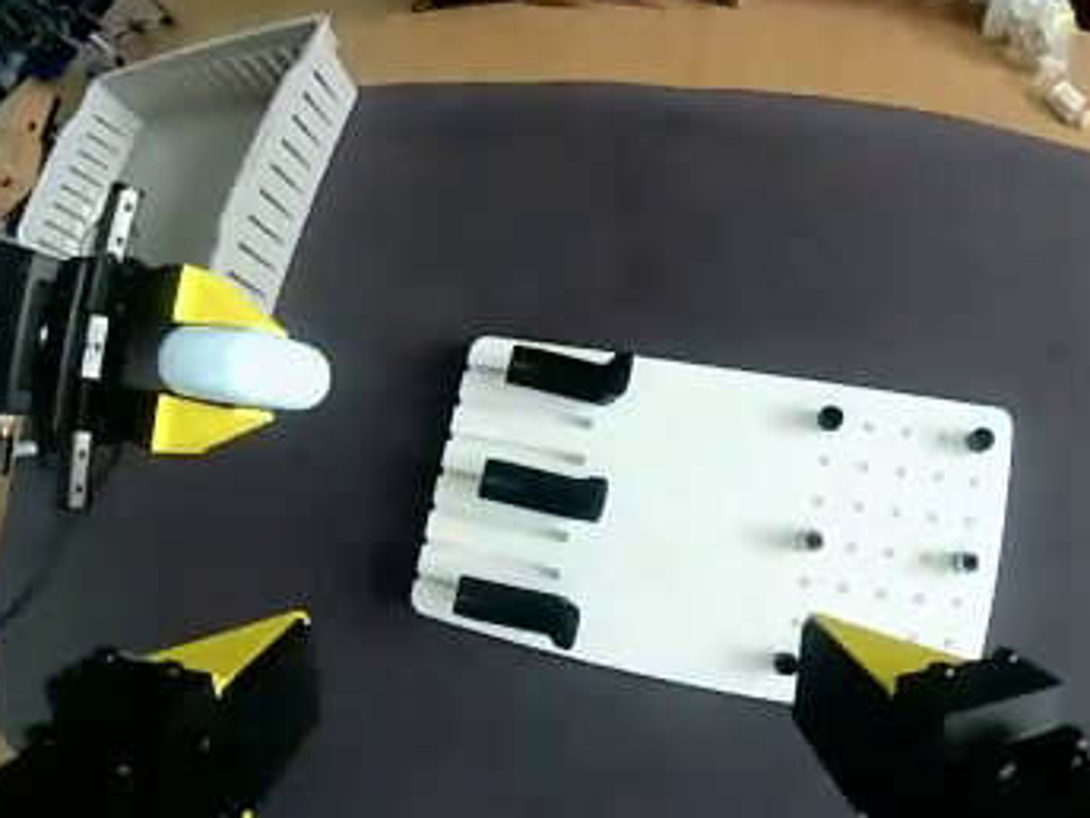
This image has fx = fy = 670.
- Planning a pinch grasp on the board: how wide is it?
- ~0.157 m
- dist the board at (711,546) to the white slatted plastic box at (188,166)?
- ~0.549 m
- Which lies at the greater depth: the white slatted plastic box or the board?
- the white slatted plastic box
